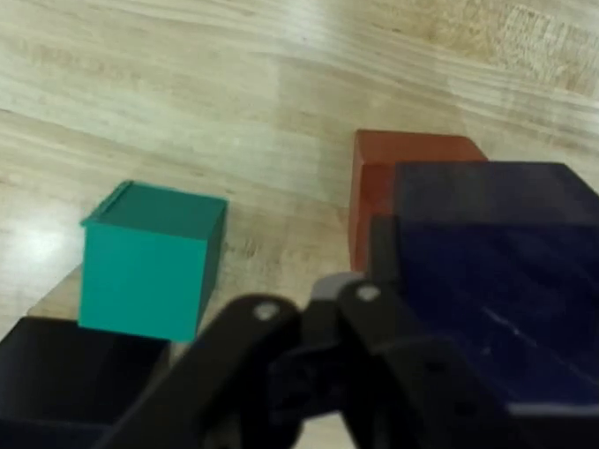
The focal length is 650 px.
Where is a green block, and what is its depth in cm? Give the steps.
Position in the image: (155, 227)
Edge pixels: (136, 335), (159, 187)
Span in the image = √((159 - 136)² + (335 - 187)²) = 150 px
Physical span ≈ 6.1 cm
Distance from the camera = focal length × physical span / span in the image = 650 × 6.1 / 150 = 26.4 cm
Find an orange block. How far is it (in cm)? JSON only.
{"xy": [383, 147], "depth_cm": 25.4}
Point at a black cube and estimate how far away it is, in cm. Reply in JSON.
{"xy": [61, 378], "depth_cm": 25.6}
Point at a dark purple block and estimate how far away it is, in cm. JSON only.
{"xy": [512, 237], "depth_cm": 13.8}
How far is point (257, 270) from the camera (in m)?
0.293
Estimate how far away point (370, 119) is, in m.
0.274
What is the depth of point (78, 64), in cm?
26.1
